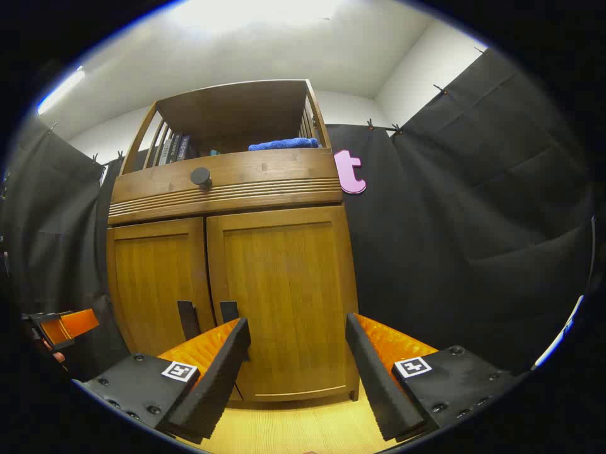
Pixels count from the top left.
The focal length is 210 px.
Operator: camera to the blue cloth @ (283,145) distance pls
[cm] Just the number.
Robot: 43
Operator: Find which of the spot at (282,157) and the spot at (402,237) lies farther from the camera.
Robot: spot at (402,237)
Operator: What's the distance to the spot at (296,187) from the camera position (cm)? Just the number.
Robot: 36
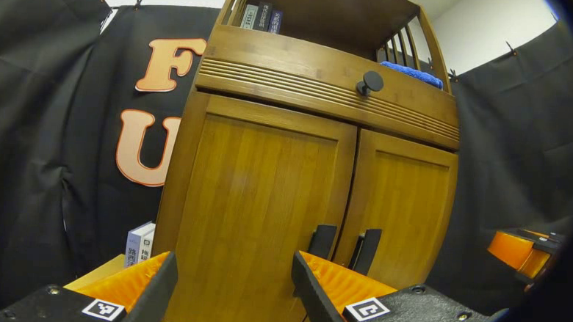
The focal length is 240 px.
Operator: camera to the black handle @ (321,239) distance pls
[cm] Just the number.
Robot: 32
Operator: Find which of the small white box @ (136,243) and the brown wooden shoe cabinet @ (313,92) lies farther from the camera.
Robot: small white box
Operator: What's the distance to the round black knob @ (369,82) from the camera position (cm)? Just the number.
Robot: 35
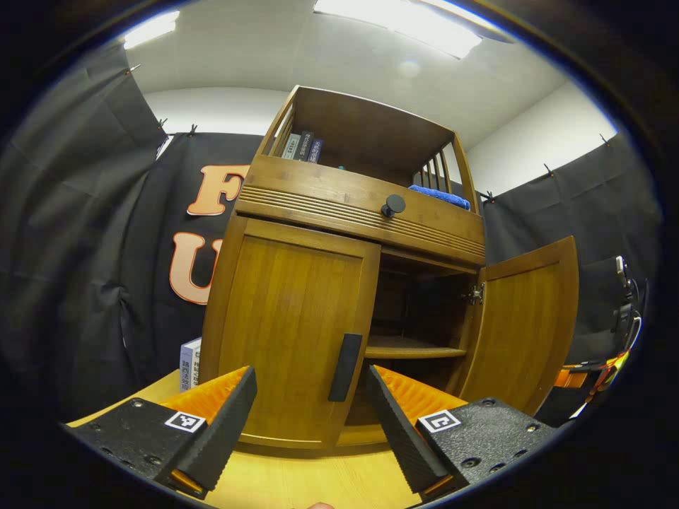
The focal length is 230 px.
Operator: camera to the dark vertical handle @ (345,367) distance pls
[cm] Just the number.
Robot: 32
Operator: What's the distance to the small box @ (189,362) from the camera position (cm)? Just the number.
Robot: 44
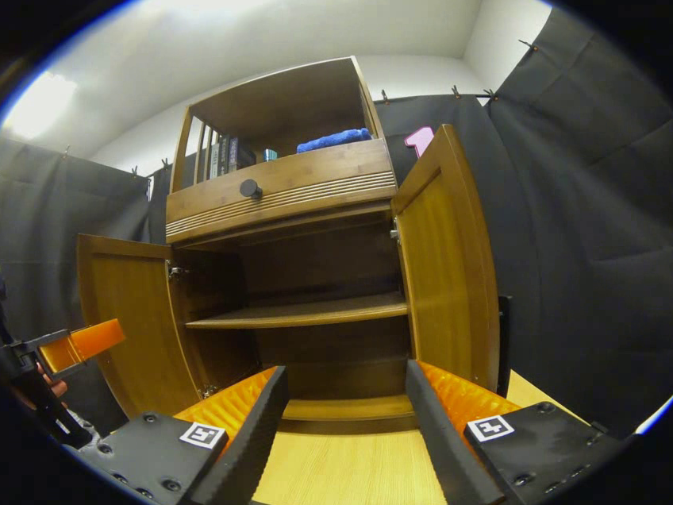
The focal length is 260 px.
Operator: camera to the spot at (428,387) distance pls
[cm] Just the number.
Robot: 10
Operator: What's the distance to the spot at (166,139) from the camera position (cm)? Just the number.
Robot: 136
